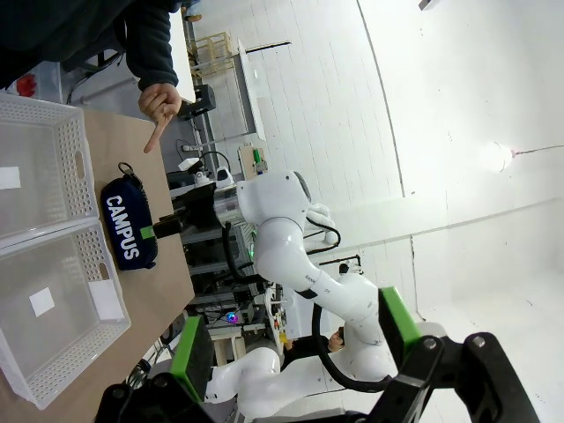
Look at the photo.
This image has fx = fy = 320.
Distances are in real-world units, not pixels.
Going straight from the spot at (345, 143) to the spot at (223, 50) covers 1.95 m.
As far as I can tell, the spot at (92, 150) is 0.62 m from the camera.
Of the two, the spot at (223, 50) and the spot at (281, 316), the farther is the spot at (223, 50).
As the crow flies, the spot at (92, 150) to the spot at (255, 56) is 3.55 m.
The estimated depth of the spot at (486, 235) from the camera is 3.56 m.
